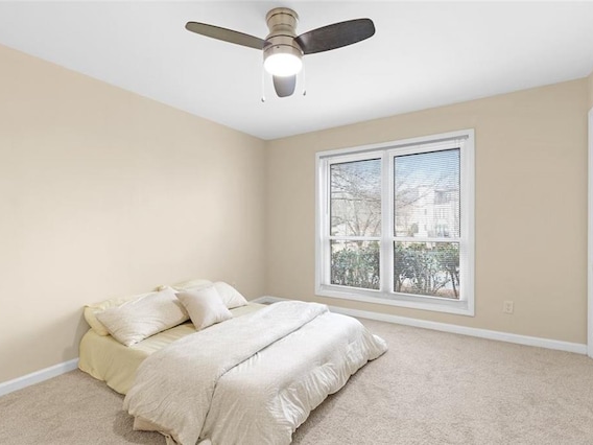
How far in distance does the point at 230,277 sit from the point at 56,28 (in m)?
3.12

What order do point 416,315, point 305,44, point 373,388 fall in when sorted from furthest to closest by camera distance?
1. point 416,315
2. point 373,388
3. point 305,44

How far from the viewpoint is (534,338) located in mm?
3150

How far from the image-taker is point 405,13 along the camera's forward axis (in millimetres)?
2048

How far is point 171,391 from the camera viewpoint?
1.91m

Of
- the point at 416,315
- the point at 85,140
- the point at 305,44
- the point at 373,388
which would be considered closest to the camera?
the point at 305,44

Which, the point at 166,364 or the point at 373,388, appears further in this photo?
the point at 373,388

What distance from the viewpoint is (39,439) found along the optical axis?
6.37 ft

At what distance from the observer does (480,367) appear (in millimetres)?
2730

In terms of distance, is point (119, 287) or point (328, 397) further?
point (119, 287)

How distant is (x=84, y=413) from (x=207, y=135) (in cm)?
307

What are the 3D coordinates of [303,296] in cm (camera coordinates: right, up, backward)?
(10, -108, -473)

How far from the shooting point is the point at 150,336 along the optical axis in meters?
2.72

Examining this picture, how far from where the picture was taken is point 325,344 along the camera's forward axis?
95.0 inches

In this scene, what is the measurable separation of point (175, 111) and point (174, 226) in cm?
131

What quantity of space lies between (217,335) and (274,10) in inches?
87.5

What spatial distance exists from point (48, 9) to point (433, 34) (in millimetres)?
2554

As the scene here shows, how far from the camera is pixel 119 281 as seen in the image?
10.5 feet

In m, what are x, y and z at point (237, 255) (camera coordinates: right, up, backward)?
(-0.83, -0.47, -4.59)

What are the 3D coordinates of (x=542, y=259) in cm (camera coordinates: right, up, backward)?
(244, -37, -312)

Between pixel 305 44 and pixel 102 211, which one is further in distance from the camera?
pixel 102 211

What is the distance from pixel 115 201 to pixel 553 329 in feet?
14.6

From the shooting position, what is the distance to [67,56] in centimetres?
263
